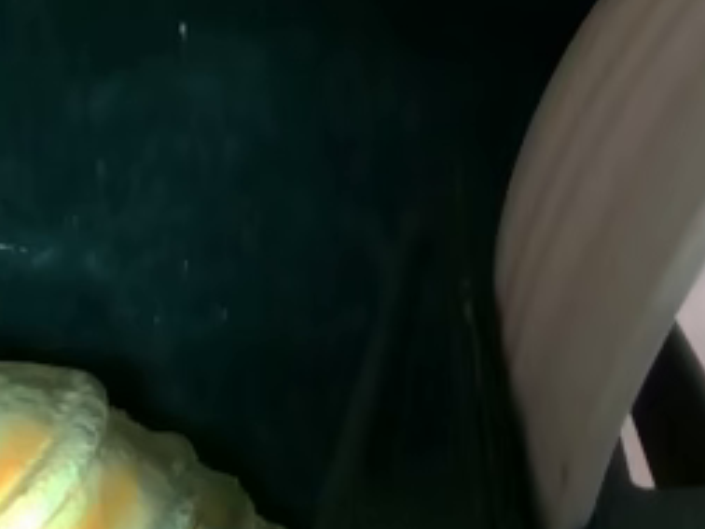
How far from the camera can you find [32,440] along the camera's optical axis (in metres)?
0.137

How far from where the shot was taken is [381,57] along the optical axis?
0.147 metres

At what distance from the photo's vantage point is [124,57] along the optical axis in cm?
13.8

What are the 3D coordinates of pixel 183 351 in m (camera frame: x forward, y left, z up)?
(0.163, 0.029, -0.015)

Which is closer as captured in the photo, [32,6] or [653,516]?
[653,516]

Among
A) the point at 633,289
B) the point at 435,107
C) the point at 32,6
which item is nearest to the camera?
the point at 633,289

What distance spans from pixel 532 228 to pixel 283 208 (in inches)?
2.92

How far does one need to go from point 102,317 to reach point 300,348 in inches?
1.39

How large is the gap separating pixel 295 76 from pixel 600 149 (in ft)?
0.248

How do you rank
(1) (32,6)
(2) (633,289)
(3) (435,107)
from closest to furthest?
1. (2) (633,289)
2. (1) (32,6)
3. (3) (435,107)

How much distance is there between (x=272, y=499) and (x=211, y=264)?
5.3 cm

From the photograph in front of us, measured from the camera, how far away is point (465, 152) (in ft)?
0.518

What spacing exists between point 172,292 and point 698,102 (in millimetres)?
107

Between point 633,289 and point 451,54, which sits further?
point 451,54

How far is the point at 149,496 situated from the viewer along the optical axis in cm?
14.7

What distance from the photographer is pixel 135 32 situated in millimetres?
137

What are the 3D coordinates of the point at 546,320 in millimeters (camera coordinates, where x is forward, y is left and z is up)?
(81, -18, -5)

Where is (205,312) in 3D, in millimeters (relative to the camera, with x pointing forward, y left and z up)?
(161, 25, -8)

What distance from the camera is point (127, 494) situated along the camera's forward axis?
0.145 metres

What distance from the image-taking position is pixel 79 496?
13.9cm

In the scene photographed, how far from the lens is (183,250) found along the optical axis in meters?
0.155

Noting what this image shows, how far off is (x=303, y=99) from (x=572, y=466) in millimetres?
90
